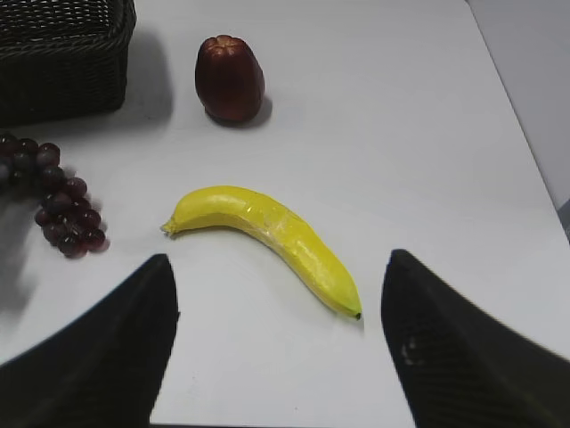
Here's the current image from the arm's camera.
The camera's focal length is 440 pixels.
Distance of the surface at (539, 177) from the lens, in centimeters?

43.2 cm.

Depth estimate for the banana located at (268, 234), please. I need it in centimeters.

It's 36.4 cm away.

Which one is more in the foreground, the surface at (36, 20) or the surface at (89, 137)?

The surface at (89, 137), I think.

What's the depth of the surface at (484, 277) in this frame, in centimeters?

It's about 36.5 cm away.

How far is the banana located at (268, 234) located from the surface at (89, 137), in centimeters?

Looks like 25.1 cm.

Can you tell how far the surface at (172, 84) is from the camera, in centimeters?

53.6 cm from the camera.

